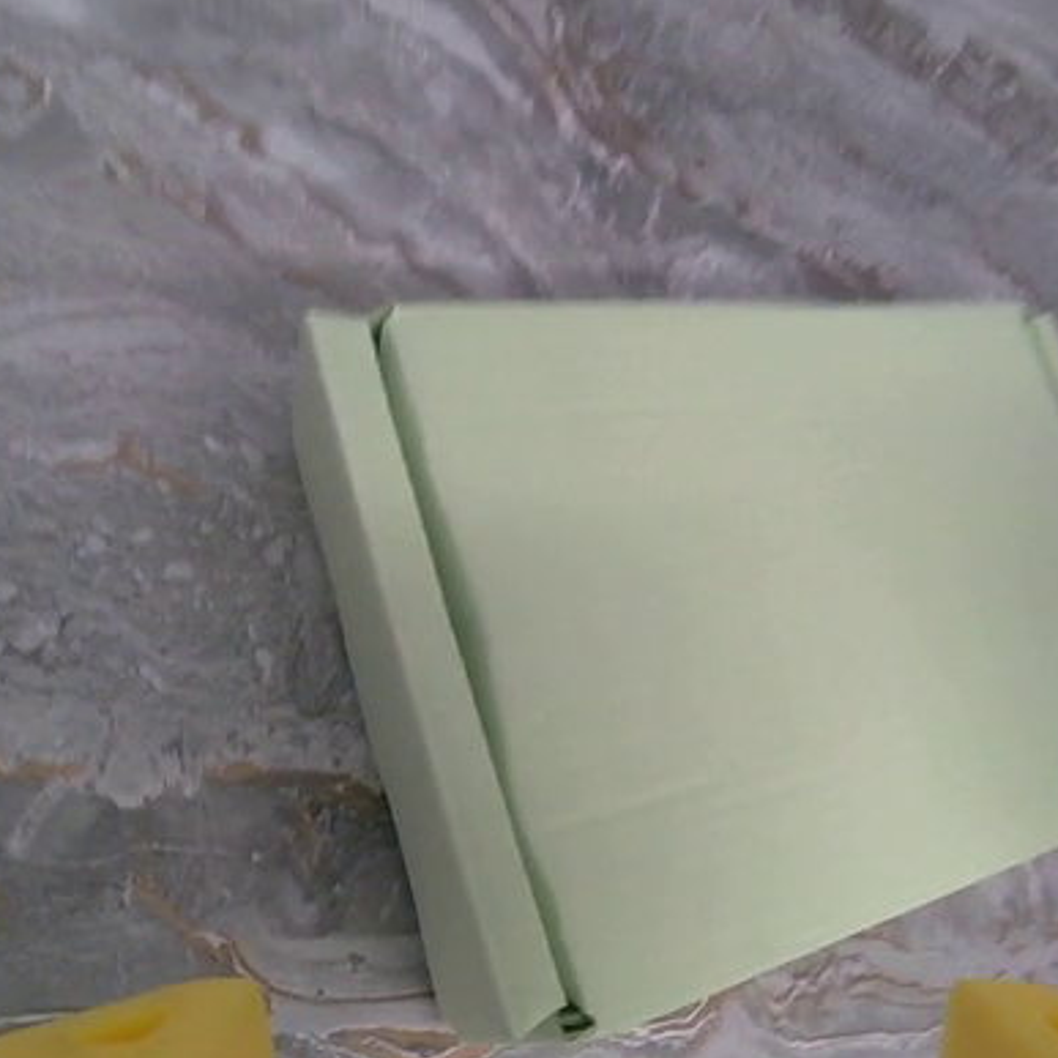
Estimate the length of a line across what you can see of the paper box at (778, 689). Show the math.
Actual span: about 10.2 cm
Edge pixels: (678, 304), (843, 936)
Span in the image = sqrt((843 - 678)^2 + (936 - 304)^2) = 653 px
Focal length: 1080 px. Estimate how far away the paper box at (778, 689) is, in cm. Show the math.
Distance = focal length * actual span / span in the image = 1080 * 10.2 / 653 = 16.9 cm
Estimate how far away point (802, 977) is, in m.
0.20
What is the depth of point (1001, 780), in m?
0.18
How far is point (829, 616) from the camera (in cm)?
17.2
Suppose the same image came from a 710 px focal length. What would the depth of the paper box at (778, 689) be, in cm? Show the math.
Distance = focal length * actual span / span in the image = 710 * 10.2 / 653 = 11.1 cm
